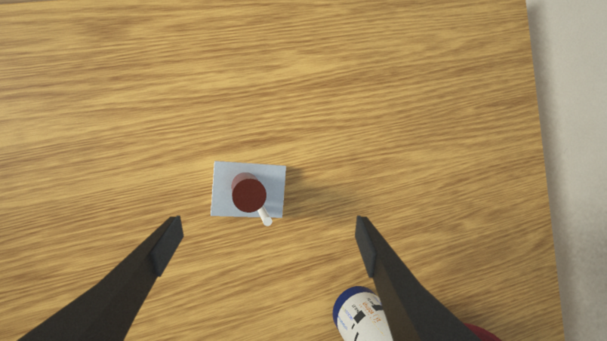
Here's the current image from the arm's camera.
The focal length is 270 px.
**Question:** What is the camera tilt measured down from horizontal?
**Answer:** Around 74°.

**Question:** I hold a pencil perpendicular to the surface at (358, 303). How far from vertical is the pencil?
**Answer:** Around 90°.

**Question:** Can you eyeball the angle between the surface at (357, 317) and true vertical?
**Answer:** Around 0°.

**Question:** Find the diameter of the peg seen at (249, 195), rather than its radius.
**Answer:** Around 2.7 cm.

